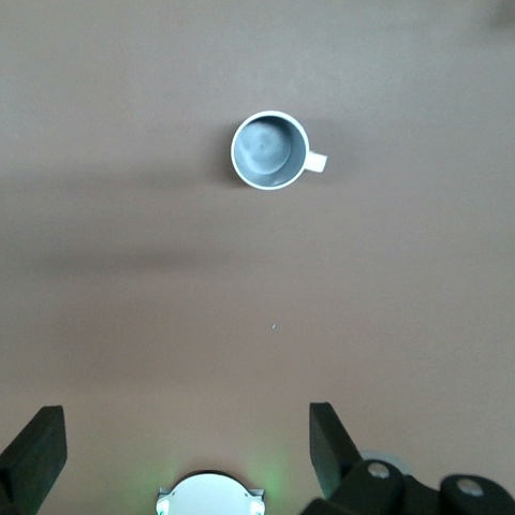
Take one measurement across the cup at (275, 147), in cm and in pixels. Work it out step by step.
True size: about 9.7 cm
Edge pixels: (234, 164), (305, 135)
Apparent size = sqrt((305 - 234)^2 + (164 - 135)^2) = 77 px
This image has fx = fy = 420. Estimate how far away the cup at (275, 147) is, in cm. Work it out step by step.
Distance = focal length * true size / apparent size = 420 * 9.7 / 77 = 52.9 cm
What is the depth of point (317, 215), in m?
0.56
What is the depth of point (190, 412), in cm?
67.8
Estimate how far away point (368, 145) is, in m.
0.53
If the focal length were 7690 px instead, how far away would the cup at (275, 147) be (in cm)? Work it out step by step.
Distance = focal length * true size / apparent size = 7690 * 9.7 / 77 = 968.7 cm
